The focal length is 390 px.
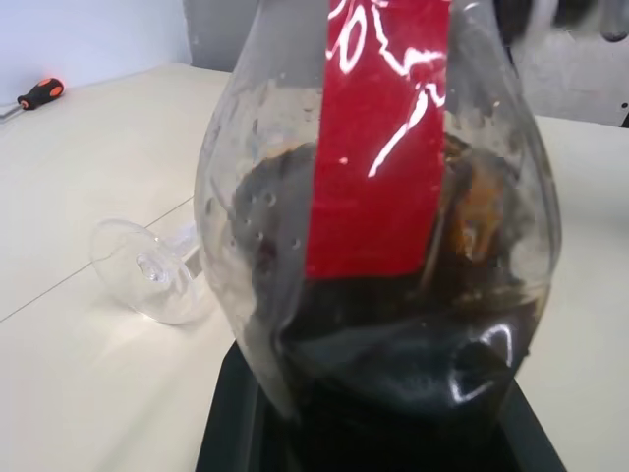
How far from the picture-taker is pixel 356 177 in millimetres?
71

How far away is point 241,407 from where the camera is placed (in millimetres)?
62

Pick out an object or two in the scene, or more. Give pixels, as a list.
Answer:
- dark drink (392, 334)

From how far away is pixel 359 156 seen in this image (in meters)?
0.071

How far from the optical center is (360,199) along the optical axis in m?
0.071

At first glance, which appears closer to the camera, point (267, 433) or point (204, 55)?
point (267, 433)

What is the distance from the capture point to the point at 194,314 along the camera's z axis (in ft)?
0.766

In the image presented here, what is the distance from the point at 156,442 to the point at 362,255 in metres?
0.155

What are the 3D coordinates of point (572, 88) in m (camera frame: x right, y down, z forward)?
(0.615, -0.356, 0.911)

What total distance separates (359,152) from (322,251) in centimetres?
1.9

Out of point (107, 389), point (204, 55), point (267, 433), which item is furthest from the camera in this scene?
point (204, 55)

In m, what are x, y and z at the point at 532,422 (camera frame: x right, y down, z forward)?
(0.036, 0.031, 0.063)

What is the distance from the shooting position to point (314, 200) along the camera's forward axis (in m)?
0.074

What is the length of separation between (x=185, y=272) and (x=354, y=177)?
15.6 centimetres

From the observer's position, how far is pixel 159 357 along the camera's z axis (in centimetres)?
20.9

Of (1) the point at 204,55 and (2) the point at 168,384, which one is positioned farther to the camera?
(1) the point at 204,55

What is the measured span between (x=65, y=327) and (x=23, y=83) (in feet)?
1.643

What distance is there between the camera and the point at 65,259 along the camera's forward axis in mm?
273
